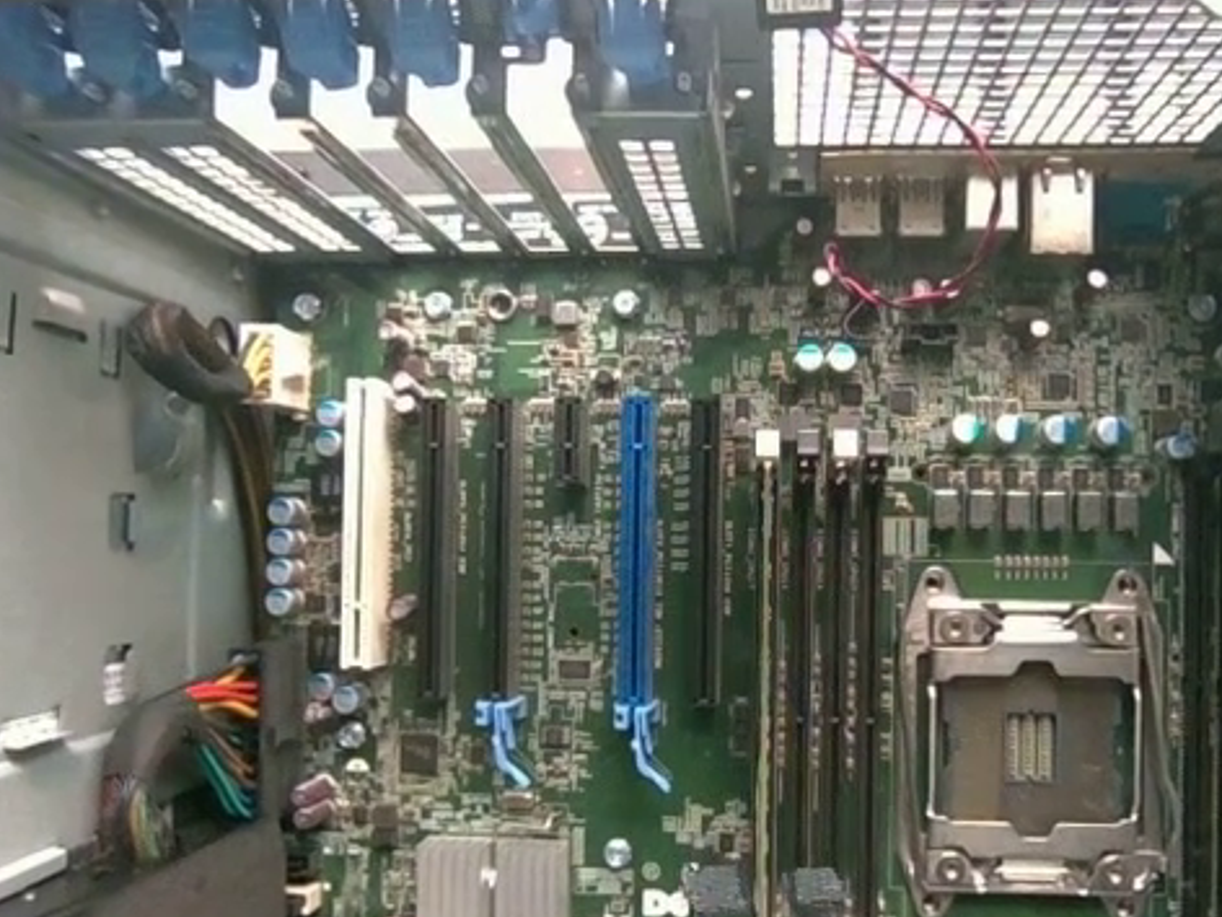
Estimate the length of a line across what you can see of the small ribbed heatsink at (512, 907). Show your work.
Physical size ≈ 4.4 cm
Endpoints: (418, 907), (568, 907)
Size in pixels = 568 - 418 = 150 px
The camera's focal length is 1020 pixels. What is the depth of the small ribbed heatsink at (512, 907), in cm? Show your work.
Depth = focal length × physical size / size in pixels = 1020 × 4.4 / 150 = 29.9 cm
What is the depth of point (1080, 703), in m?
0.30
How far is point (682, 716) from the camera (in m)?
0.31
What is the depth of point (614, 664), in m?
0.31
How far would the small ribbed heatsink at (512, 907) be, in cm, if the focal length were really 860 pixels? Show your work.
Depth = focal length × physical size / size in pixels = 860 × 4.4 / 150 = 25.2 cm
